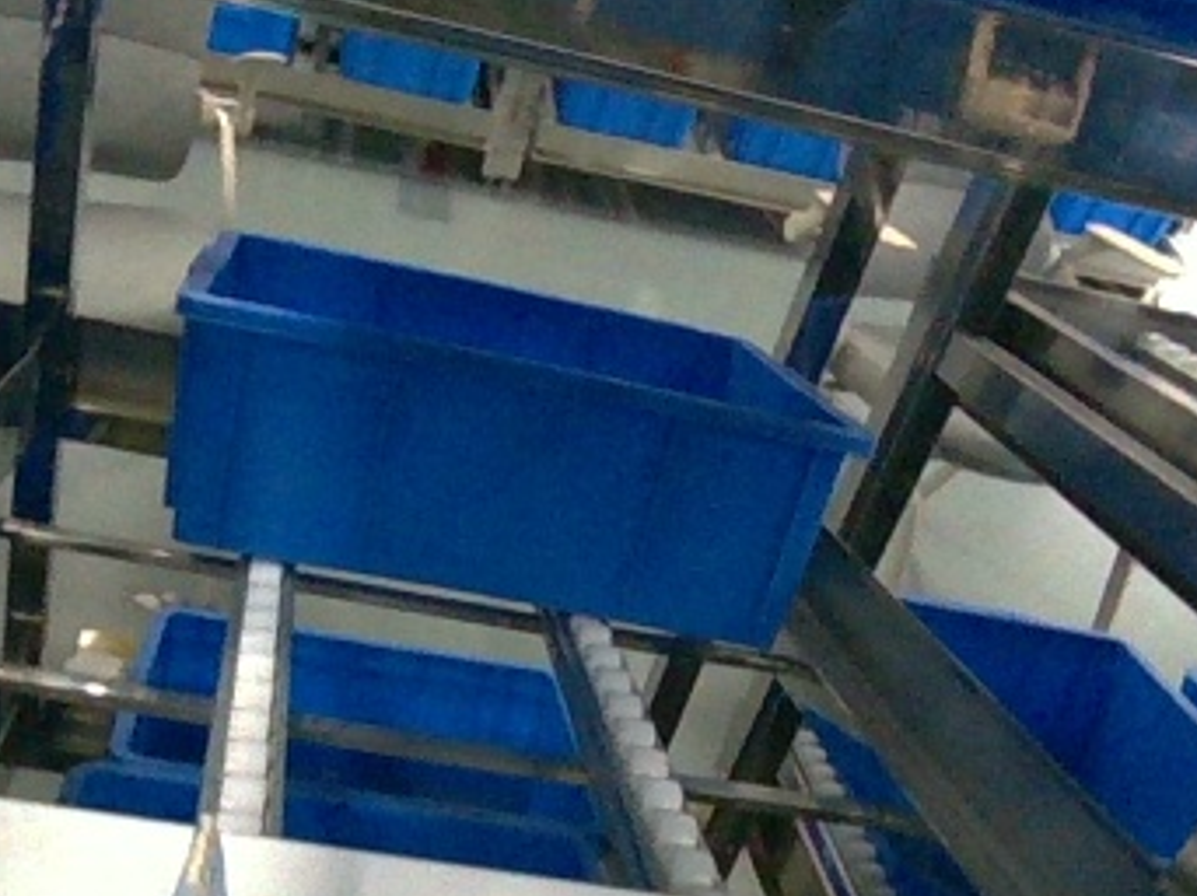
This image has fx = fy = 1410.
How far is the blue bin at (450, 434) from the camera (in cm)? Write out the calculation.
Physical size ≈ 44.1 cm
Edges: (179, 380), (824, 509)
Size in pixels = √((824 − 179)² + (509 − 380)²) = 658 px
Distance = focal length × physical size / size in pixels = 1410 × 44.1 / 658 = 94.5 cm
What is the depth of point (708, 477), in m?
0.947
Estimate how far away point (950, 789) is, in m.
0.872
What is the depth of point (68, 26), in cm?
104.2
